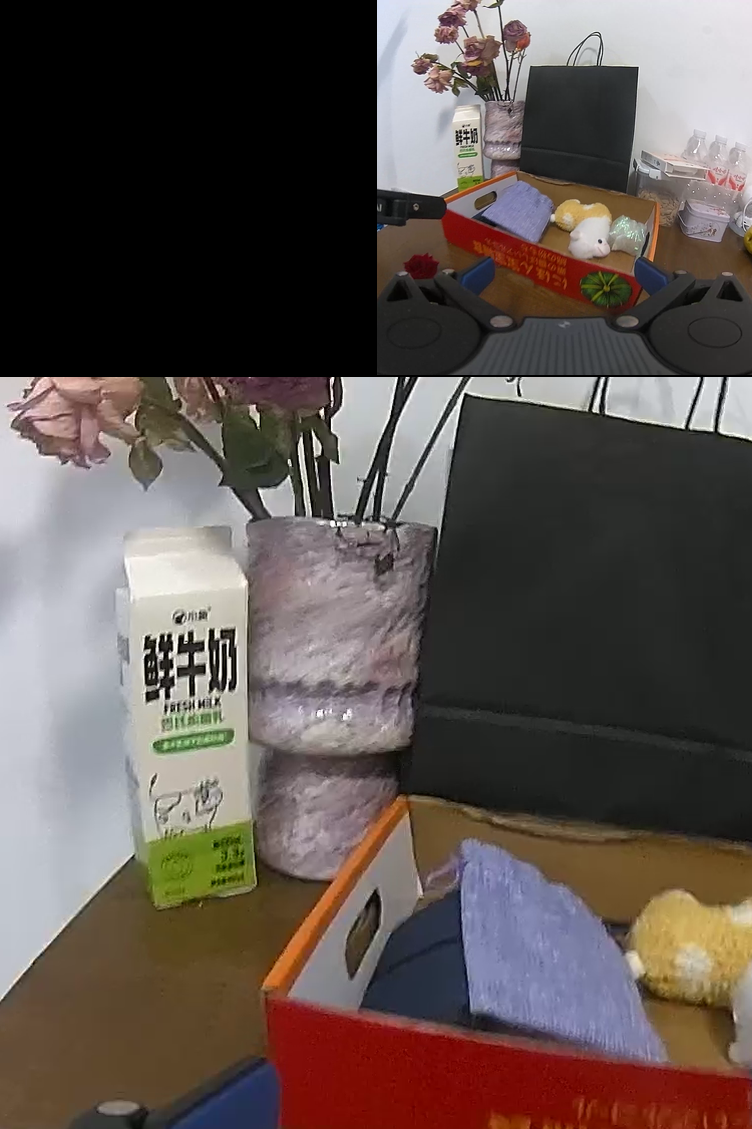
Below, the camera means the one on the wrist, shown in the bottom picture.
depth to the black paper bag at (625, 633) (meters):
0.436
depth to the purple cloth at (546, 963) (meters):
0.322
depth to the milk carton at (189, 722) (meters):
0.443
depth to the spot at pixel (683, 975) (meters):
0.353
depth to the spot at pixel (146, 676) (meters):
0.424
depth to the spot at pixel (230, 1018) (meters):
0.359
